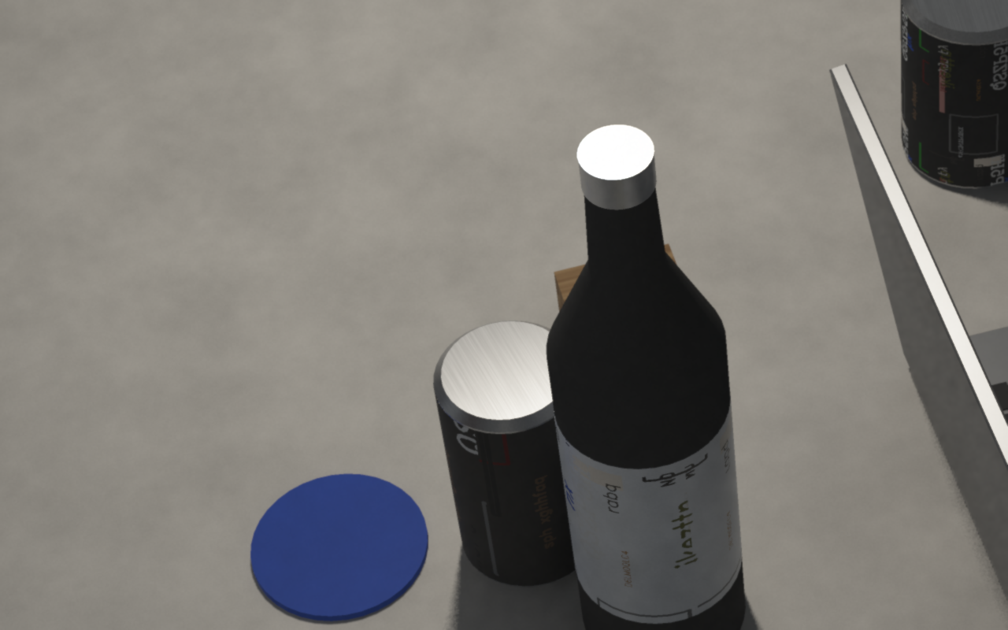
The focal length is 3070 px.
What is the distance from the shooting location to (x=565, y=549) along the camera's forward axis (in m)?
1.43

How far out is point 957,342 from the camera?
1.24m

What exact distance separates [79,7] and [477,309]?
0.34m

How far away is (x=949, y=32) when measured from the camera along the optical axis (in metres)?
1.51

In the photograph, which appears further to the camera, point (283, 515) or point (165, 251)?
point (165, 251)

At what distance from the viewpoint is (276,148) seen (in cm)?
165.7

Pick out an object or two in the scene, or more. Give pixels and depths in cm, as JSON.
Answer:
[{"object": "bottle", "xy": [643, 414], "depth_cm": 126.5}, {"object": "coaster", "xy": [339, 547], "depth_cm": 146.6}]

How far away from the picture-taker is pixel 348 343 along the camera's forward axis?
155.8 centimetres

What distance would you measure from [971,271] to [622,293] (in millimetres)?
358

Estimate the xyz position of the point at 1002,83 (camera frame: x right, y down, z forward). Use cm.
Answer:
(24.8, -11.5, 152.6)

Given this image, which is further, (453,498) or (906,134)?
(906,134)

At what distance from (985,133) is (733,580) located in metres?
0.30

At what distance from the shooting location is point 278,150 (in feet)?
5.43

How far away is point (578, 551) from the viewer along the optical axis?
4.493ft

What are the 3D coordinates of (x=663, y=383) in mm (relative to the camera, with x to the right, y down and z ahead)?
(65, 28, 1260)

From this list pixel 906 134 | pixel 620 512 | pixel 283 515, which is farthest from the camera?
pixel 906 134

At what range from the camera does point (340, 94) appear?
1.68 meters

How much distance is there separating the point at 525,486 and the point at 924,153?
32.6 cm
